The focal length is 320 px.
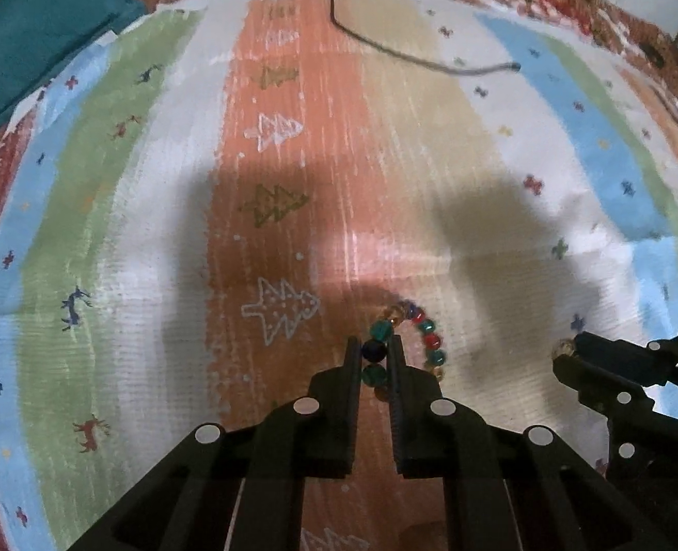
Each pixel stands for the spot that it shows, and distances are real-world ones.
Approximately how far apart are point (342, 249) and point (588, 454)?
219 mm

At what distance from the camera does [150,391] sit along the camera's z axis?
5.71 inches

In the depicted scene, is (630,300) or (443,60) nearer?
(630,300)

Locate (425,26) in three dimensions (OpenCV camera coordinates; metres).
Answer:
(0.094, -0.297, 0.281)

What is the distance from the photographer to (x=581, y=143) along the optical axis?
0.755 feet

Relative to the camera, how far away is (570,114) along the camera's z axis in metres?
0.246

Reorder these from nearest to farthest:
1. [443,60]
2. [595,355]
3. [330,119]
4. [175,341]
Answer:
1. [595,355]
2. [175,341]
3. [330,119]
4. [443,60]

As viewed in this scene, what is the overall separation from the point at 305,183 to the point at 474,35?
318 millimetres

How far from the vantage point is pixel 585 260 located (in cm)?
18.4

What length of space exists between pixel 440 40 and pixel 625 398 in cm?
37.0

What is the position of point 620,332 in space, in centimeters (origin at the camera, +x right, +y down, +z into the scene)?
(21.0, 4.5, 16.6)

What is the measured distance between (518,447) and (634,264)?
24.3 cm

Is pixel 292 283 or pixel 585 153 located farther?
pixel 585 153

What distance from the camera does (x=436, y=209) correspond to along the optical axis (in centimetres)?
19.4

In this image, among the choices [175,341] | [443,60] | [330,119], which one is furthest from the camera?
[443,60]

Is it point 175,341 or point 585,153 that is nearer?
point 175,341

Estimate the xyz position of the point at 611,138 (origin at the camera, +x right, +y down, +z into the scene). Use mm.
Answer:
(313, -162, 242)

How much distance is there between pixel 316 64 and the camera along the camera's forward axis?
0.239 m

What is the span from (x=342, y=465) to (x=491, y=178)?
0.213 metres

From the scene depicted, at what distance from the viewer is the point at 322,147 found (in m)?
0.206

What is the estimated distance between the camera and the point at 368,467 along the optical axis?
5.49 inches

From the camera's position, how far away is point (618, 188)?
21.2cm

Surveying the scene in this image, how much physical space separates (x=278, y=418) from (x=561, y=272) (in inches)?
8.03
